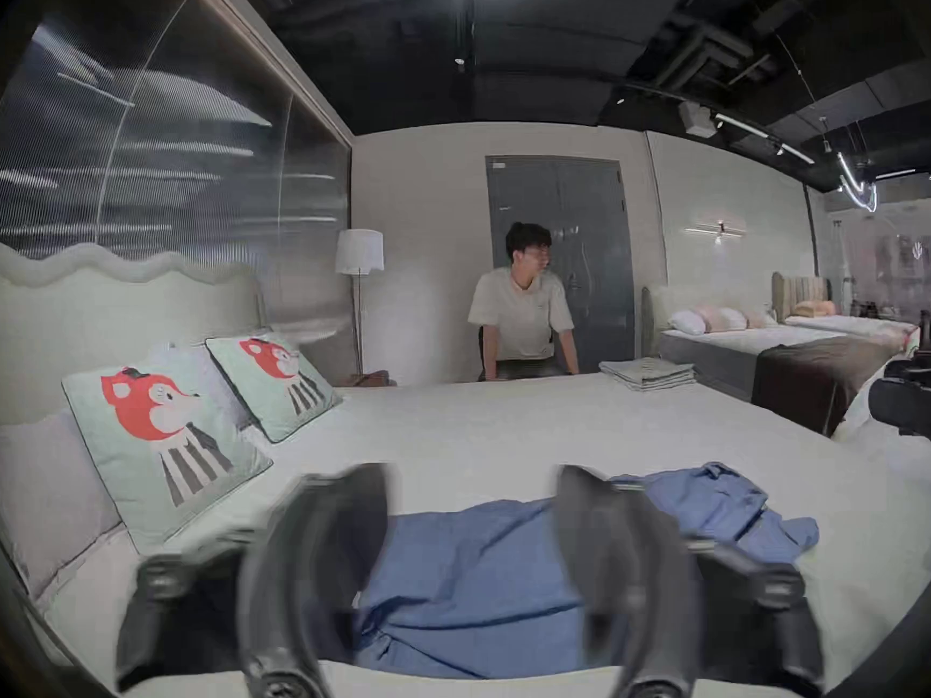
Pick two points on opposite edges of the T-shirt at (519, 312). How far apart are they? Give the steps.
Physical span ≈ 49.5 cm
Edge pixels: (469, 314), (569, 312)
Span in the image = sqrt((569 - 469)^2 + (314 - 312)^2) = 100 px
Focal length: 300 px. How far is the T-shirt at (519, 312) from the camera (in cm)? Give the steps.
Distance from the camera = focal length * physical span / span in the image = 300 * 49.5 / 100 = 148.5 cm
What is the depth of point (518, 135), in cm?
264.2
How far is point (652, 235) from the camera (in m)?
2.774
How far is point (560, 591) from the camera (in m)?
0.276
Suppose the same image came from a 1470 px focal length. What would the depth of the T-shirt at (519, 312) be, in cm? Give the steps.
Distance from the camera = focal length * physical span / span in the image = 1470 * 49.5 / 100 = 727.6 cm
